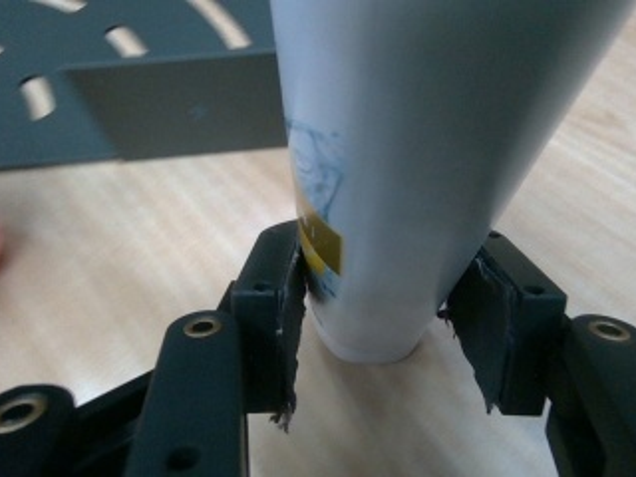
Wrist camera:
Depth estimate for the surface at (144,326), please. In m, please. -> From the lens, the surface at (144,326) is about 0.126 meters away.
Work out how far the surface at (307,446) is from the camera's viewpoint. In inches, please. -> The estimated depth of the surface at (307,446) from the camera is 4.3 inches.
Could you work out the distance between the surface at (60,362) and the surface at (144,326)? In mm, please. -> A straight line from the surface at (60,362) to the surface at (144,326) would be 24 millimeters long.
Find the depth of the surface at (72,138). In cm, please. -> From the viewpoint of this photo, the surface at (72,138) is 16.0 centimeters away.
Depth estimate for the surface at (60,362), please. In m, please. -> The surface at (60,362) is at a depth of 0.122 meters.
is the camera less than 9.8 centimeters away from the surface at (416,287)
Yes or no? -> yes
